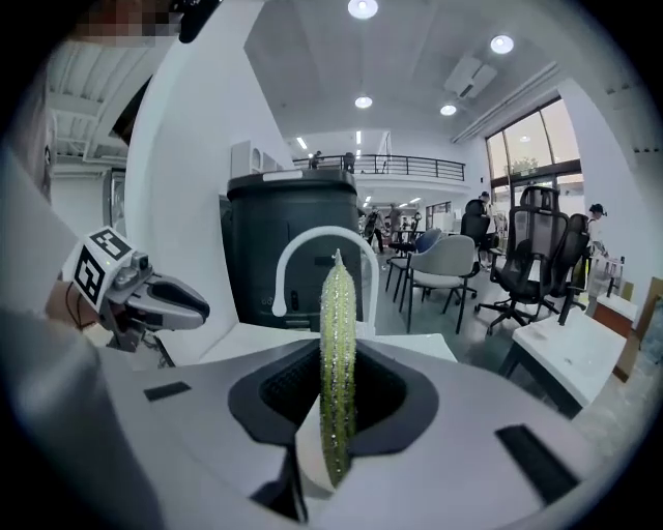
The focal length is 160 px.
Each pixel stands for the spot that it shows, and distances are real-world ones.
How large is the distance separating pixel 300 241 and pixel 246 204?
39.1 centimetres

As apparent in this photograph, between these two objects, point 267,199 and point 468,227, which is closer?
point 267,199

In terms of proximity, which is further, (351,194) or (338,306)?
(351,194)

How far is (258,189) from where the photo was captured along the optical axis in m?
0.473

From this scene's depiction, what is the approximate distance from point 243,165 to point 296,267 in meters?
1.781

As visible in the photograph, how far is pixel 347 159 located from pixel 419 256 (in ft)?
18.412

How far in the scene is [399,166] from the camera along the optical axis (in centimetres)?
485.4

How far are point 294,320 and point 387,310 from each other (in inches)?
48.74

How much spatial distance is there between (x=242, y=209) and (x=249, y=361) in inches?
23.61

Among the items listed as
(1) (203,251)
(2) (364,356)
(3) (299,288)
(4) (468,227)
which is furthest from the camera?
(4) (468,227)

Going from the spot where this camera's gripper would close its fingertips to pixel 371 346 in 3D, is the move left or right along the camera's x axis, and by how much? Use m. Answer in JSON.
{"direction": "right", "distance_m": 0.028}

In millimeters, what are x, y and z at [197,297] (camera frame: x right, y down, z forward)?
(-205, 51, 186)

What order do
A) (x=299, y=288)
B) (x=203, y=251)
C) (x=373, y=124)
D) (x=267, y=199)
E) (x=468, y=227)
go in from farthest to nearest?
(x=373, y=124), (x=468, y=227), (x=299, y=288), (x=267, y=199), (x=203, y=251)

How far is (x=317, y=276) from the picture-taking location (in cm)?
58.5

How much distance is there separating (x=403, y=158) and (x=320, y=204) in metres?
6.014

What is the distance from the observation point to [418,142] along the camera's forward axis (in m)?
4.348

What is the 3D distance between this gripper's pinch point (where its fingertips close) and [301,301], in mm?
519

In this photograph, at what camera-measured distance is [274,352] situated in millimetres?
76

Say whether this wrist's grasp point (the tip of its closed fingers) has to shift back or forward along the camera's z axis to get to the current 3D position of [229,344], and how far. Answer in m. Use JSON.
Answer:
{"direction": "forward", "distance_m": 0.298}

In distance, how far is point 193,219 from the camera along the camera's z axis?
0.353 metres

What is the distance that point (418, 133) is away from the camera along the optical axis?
4187 mm

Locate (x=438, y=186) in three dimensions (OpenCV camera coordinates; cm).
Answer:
(373.6, -275.5, 472.8)

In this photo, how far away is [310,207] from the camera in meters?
0.529

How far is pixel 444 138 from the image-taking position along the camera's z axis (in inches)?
157.43

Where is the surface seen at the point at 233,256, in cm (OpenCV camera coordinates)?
(-41.8, -2.8, 58.0)

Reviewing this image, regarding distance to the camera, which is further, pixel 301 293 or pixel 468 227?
pixel 468 227

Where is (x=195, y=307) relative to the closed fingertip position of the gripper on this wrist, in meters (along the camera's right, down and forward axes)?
(-0.195, 0.012, 0.071)
